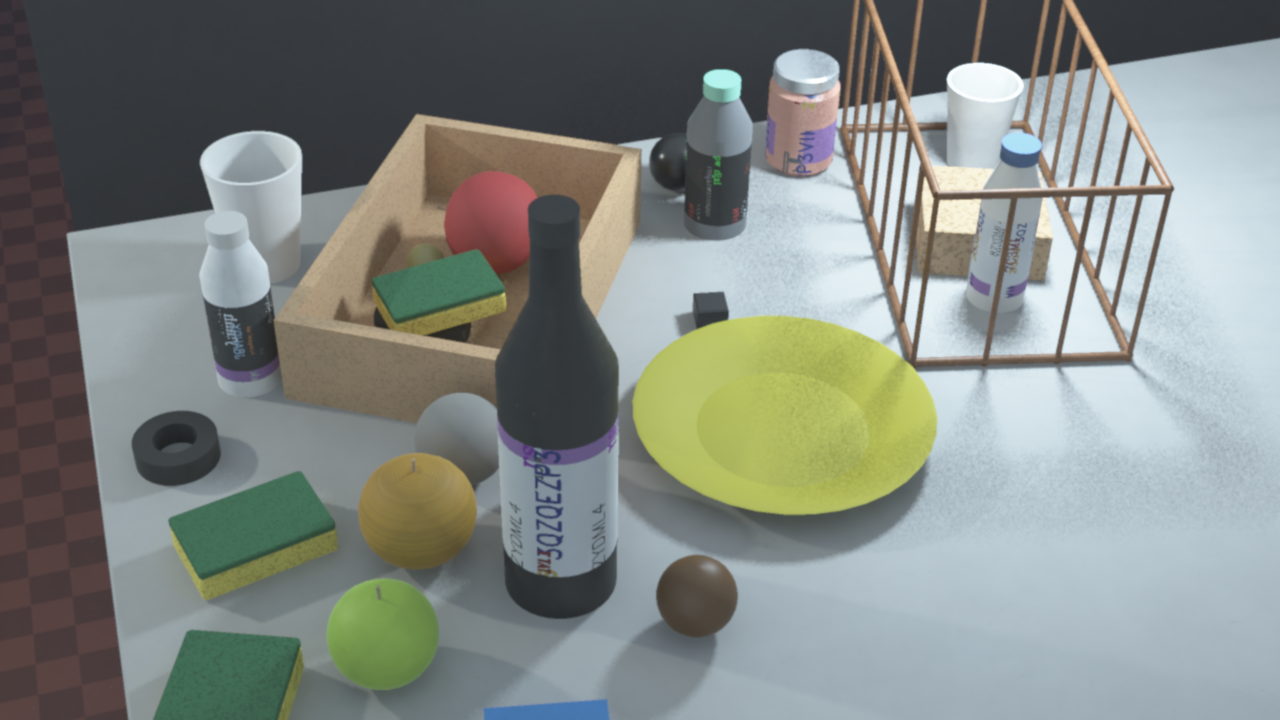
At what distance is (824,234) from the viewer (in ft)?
4.975

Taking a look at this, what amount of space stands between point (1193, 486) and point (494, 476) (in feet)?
1.658

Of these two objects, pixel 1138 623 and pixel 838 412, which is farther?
pixel 838 412

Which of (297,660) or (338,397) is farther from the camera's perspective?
(338,397)

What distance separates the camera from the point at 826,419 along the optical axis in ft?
4.337

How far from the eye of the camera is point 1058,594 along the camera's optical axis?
3.910ft

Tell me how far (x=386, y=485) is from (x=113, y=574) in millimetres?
201

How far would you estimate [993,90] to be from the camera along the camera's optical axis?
1587 millimetres

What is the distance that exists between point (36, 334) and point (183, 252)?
1478 mm

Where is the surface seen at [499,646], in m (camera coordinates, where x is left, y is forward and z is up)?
(0.091, 1.148, -0.186)

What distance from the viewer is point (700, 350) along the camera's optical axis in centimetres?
136.3

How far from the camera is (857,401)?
133.8 cm

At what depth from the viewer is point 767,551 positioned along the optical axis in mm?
1219

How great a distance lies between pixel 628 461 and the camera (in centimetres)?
128.8

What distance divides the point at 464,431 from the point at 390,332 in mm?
109

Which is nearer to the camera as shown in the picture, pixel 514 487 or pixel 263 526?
pixel 514 487

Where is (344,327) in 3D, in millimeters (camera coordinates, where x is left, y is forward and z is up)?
(215, 1285, 24)
